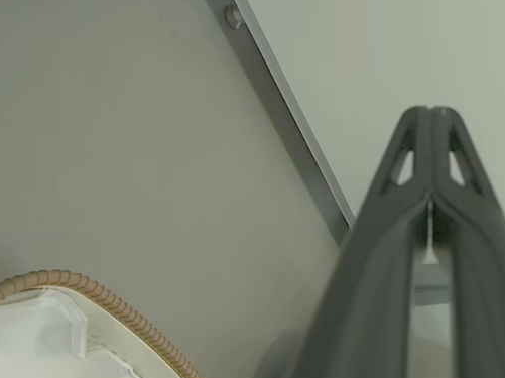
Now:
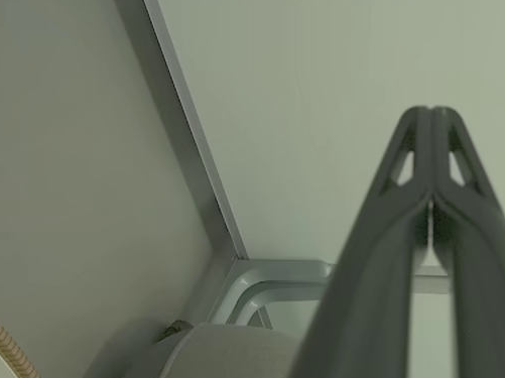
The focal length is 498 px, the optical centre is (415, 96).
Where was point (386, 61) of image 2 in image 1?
[484, 57]
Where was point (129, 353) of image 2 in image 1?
[283, 364]
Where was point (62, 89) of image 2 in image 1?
[195, 127]
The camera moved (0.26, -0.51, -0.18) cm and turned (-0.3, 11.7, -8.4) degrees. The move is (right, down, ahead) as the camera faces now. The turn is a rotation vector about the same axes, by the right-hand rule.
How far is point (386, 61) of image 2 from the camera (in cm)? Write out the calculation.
Match in image 1: (484, 57)
Lens distortion: small
Corrected for the turn = (484, 57) rotated by (0.3, -11.7, 8.4) degrees = (387, 58)
Shift in y = 58 - 61 = -3 px, too small to triangulate
Estimated depth ≈ 64.6 cm
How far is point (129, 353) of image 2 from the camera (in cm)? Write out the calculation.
Match in image 1: (283, 364)
Lens distortion: too large to triangulate
Estimated depth ≈ 65.9 cm
